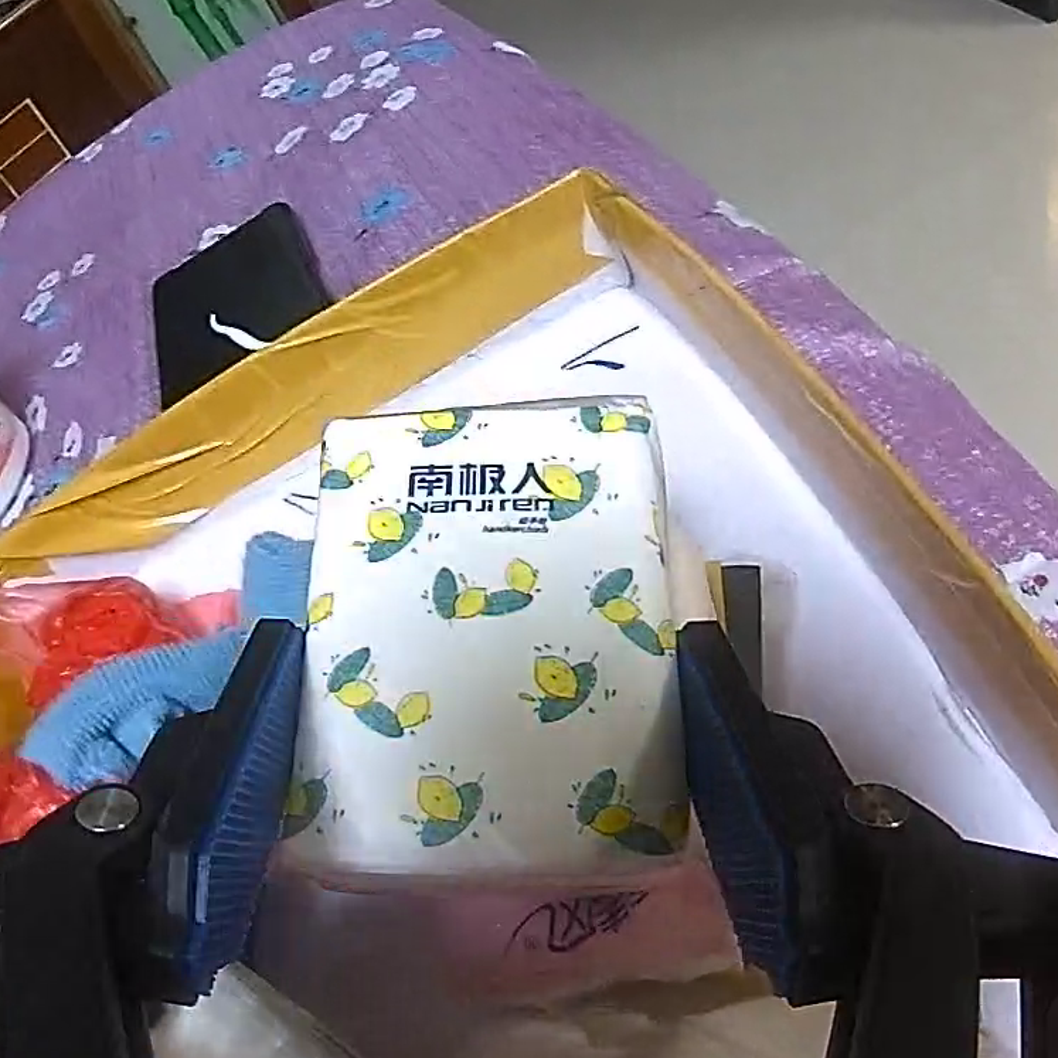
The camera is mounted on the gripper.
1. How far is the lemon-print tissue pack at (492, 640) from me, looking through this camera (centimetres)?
The depth of the lemon-print tissue pack at (492, 640) is 11.1cm.
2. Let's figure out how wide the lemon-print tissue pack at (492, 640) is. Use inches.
The width across the lemon-print tissue pack at (492, 640) works out to 1.9in.
